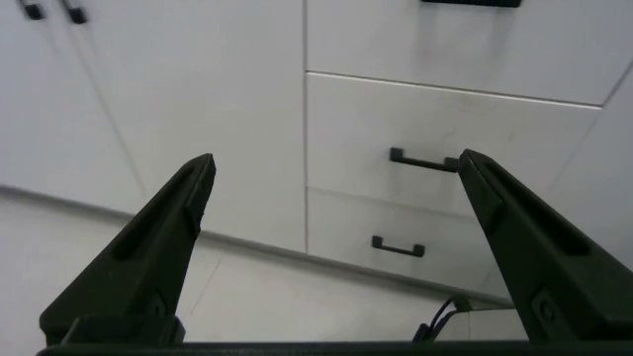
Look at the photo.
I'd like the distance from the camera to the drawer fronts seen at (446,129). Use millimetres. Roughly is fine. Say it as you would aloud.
four hundred thirty-six millimetres
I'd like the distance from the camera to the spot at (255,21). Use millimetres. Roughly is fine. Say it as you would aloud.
three hundred ninety-seven millimetres
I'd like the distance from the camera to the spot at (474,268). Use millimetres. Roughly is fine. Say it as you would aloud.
six hundred two millimetres
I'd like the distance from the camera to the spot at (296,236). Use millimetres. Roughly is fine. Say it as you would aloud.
six hundred forty-seven millimetres
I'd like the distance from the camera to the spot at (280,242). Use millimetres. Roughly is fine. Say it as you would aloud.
six hundred sixty-nine millimetres
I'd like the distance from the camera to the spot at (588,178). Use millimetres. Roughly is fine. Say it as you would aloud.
four hundred forty millimetres
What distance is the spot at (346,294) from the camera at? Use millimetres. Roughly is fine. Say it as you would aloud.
six hundred ninety-eight millimetres
